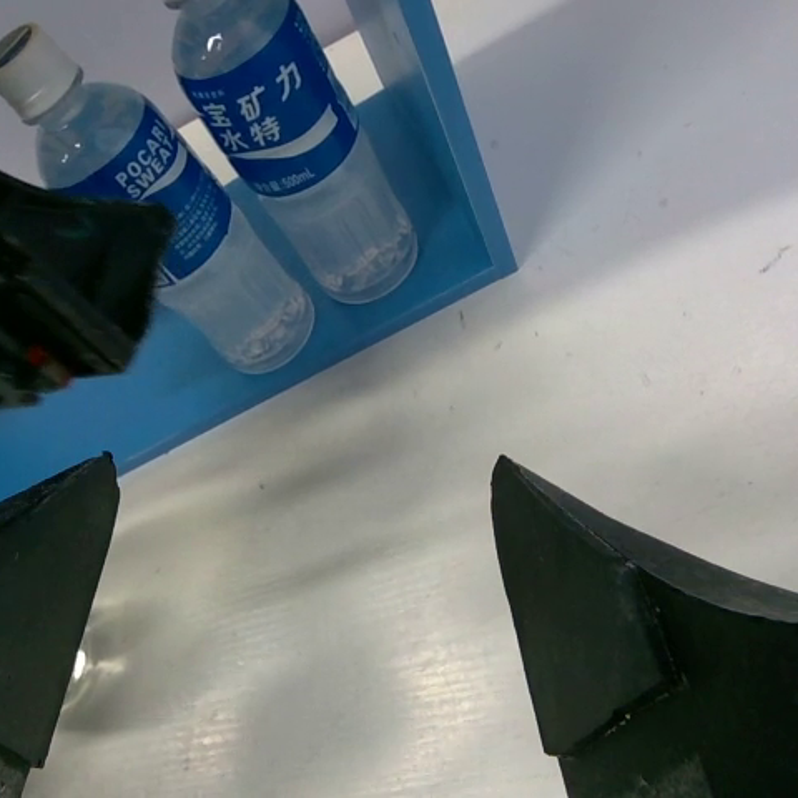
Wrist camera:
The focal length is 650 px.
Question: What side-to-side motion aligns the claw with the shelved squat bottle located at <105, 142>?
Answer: Left 0.087 meters

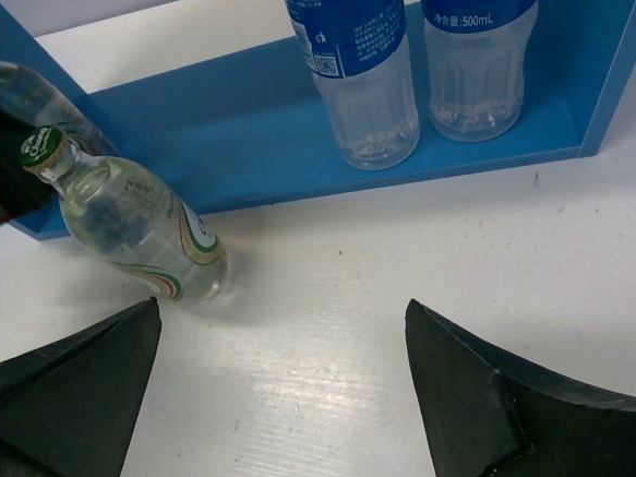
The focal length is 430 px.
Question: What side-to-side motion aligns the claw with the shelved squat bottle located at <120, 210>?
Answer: Left 0.098 meters

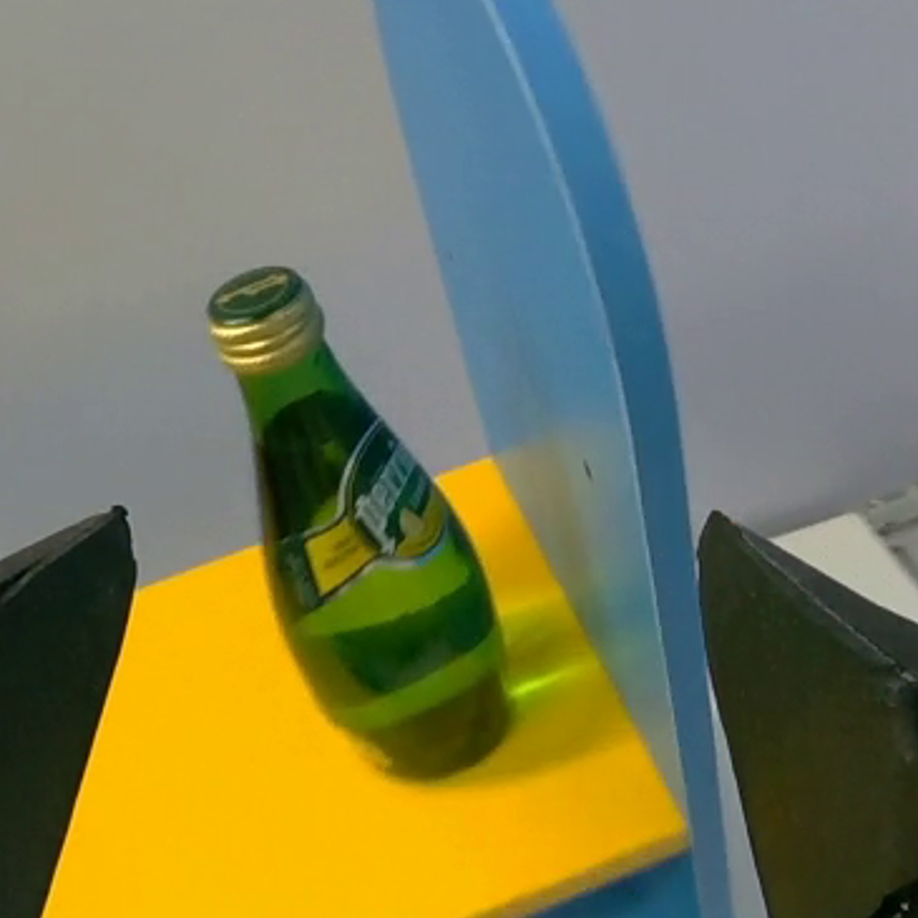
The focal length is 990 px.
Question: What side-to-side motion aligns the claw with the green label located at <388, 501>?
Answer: Left 0.011 meters

